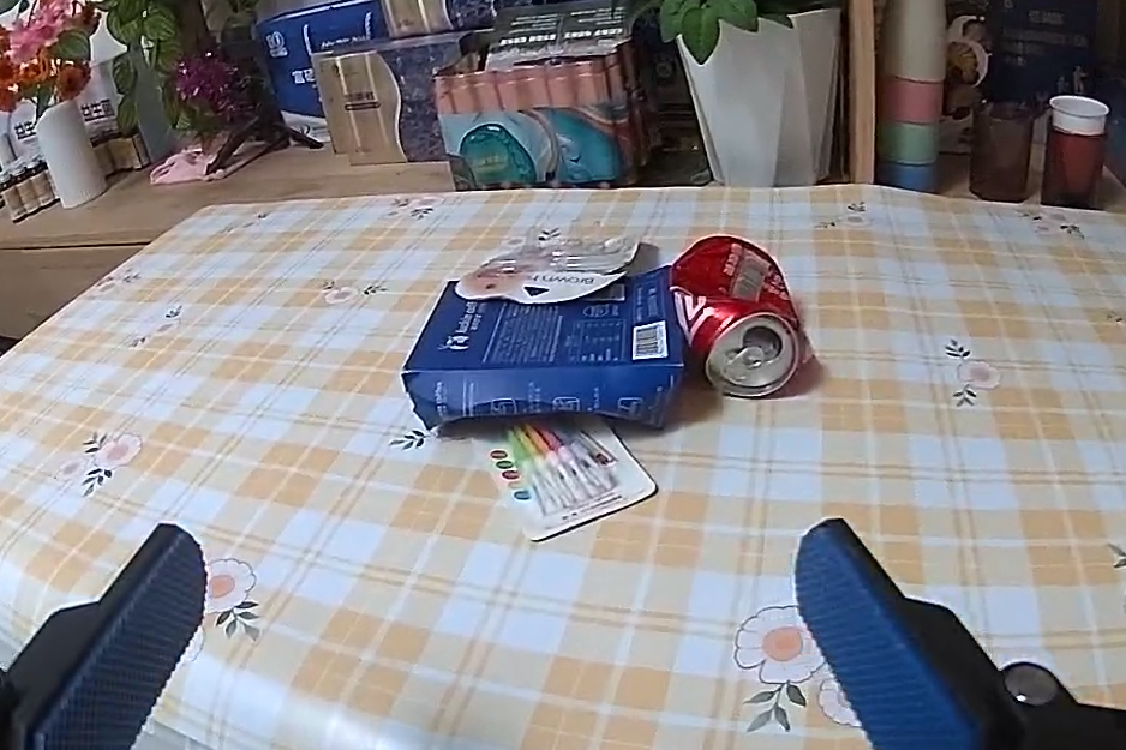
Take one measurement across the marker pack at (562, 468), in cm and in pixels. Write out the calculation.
Physical size ≈ 6.7 cm
Endpoints: (503, 493), (622, 445)
Size in pixels = √((622 − 503)² + (493 − 445)²) = 128 px
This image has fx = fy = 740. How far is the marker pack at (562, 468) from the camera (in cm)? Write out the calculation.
Depth = focal length × physical size / size in pixels = 740 × 6.7 / 128 = 38.7 cm
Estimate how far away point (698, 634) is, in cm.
27.9
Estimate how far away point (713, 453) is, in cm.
37.2
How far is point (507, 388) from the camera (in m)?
0.385
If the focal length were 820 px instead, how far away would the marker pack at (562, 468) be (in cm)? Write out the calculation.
Depth = focal length × physical size / size in pixels = 820 × 6.7 / 128 = 42.9 cm
